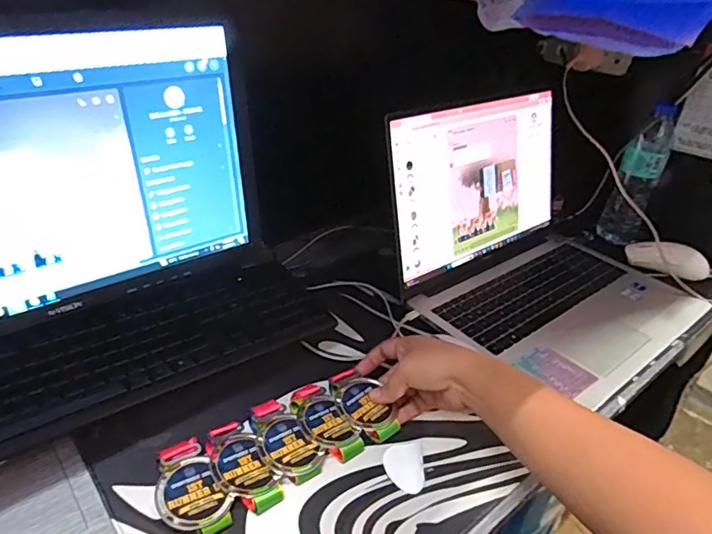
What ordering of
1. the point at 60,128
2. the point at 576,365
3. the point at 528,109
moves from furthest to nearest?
the point at 528,109 > the point at 576,365 > the point at 60,128

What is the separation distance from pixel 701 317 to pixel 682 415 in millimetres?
927

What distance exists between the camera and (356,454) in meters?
0.479

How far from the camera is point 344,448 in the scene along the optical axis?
0.470 metres

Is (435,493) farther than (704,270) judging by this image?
No

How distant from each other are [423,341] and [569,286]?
31.9 centimetres

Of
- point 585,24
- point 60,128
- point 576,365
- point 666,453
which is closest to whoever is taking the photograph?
point 585,24

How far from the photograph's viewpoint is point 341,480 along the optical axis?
0.458 m

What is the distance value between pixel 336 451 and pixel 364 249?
418mm

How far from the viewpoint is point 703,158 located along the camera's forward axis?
79.4cm

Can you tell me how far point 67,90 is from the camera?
0.432 metres

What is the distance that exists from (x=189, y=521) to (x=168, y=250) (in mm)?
269

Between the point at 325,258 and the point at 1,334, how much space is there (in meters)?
0.457

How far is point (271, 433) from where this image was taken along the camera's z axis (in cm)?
47.2

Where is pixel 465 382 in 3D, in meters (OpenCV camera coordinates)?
(0.096, 0.102, 0.457)

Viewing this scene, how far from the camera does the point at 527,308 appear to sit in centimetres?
67.8

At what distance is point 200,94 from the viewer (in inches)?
20.01

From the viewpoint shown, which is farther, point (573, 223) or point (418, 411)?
point (573, 223)

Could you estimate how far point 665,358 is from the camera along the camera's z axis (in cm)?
62.9

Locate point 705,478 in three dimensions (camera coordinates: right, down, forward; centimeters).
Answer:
(21.9, 13.3, 33.3)

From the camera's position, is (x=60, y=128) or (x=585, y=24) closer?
(x=585, y=24)

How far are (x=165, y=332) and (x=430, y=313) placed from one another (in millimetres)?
320

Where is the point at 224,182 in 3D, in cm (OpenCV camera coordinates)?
(-14.4, -9.2, 55.3)
